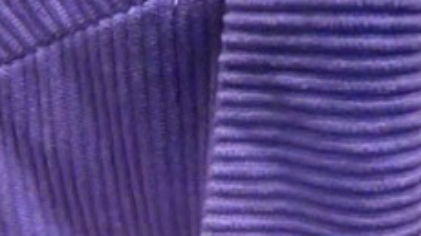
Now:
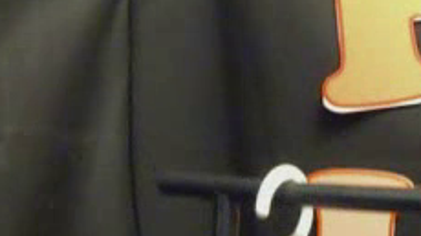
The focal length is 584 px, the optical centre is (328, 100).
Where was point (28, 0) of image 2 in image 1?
out of view
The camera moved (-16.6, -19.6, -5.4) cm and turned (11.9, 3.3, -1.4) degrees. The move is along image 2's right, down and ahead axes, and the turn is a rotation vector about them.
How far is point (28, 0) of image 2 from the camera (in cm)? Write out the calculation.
In image 1: out of view, so can't triangulate
Depth by eye ≈ 69.3 cm
